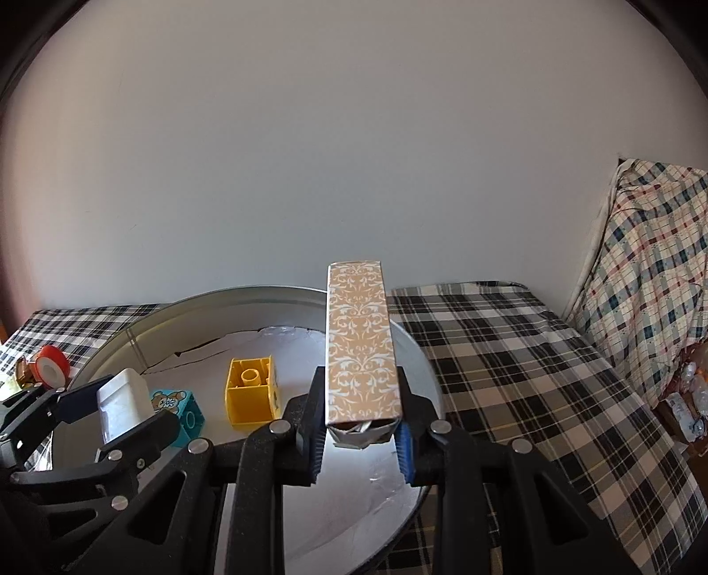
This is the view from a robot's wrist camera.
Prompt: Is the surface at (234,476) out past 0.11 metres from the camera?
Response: No

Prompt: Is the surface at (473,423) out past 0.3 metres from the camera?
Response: No

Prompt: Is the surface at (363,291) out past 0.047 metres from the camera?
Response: Yes

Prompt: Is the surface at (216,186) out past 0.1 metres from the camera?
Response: Yes

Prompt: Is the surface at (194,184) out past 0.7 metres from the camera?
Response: No

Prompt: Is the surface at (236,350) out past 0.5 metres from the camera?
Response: No

